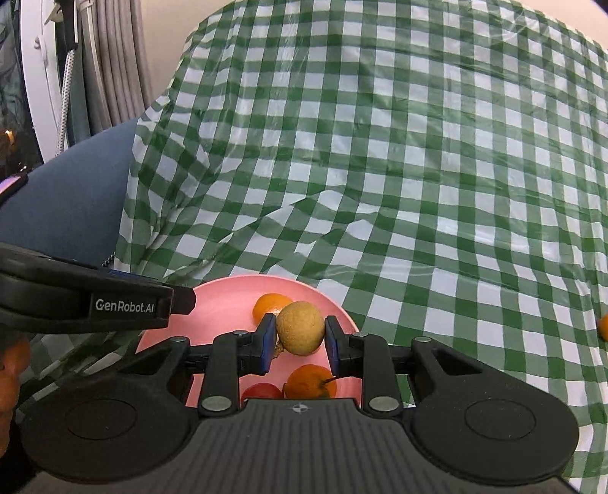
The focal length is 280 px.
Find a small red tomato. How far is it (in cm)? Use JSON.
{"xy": [262, 390], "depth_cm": 19.2}
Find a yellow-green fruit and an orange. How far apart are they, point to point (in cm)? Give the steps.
Yellow-green fruit: at (300, 326), depth: about 12.7 cm
Orange: at (271, 302), depth: about 25.5 cm
Offset in the image plane: about 3.0 cm
Depth offset = 25.5 - 12.7 = 12.8 cm
Total distance = sqrt(offset in the image plane^2 + depth offset^2) = sqrt(3.0^2 + 12.8^2) = 13.1 cm
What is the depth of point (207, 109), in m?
0.44
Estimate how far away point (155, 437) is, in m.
0.04
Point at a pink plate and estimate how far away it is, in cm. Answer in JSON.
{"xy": [224, 301], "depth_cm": 28.0}
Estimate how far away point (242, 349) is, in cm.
9.6
